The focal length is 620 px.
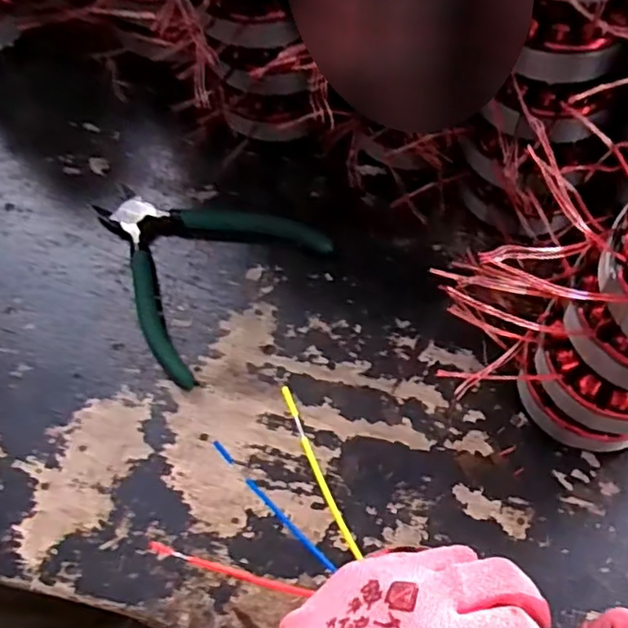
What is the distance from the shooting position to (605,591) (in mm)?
289

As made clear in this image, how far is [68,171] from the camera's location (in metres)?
0.48

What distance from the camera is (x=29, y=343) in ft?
1.36

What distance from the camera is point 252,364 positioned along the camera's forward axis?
1.282 feet

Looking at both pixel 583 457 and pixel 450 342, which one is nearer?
pixel 583 457

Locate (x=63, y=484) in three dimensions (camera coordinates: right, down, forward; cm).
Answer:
(-13.6, 9.9, 36.3)

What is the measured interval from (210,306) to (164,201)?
0.271 ft

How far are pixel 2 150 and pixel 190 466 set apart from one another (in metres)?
0.27

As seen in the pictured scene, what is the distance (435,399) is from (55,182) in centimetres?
29.3

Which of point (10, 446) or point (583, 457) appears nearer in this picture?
point (583, 457)

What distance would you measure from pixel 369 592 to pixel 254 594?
0.10 metres

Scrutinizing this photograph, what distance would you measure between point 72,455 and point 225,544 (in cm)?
10.4

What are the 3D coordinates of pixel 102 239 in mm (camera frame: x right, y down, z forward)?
(-130, -40, 450)

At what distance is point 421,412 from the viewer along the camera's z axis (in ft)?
1.18

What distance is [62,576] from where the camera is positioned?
1.093 ft

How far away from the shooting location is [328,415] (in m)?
0.36

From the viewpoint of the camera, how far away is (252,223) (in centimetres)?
44.4

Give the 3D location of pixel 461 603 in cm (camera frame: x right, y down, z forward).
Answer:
(5.9, 11.7, 22.8)

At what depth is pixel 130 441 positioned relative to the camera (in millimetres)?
370

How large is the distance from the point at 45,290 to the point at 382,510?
250 millimetres
